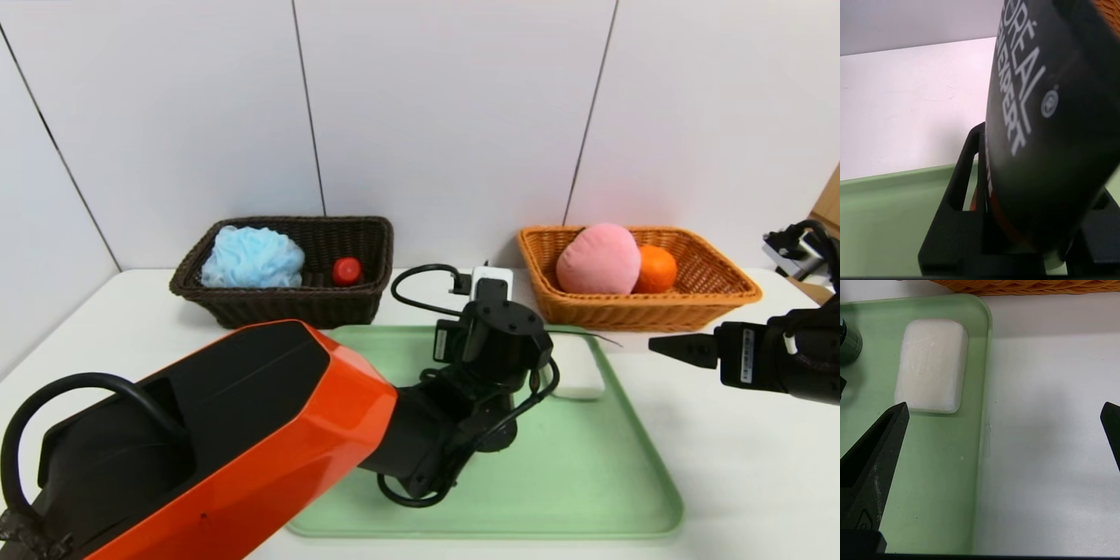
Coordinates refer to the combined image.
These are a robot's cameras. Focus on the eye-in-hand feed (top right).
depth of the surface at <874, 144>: 20 centimeters
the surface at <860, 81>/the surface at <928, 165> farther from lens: The surface at <860, 81>
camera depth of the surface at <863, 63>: 26 centimeters
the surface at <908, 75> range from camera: 24 centimeters
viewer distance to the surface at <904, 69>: 25 centimeters
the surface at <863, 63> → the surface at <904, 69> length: 5 centimeters
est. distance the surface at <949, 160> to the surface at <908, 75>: 11 centimeters
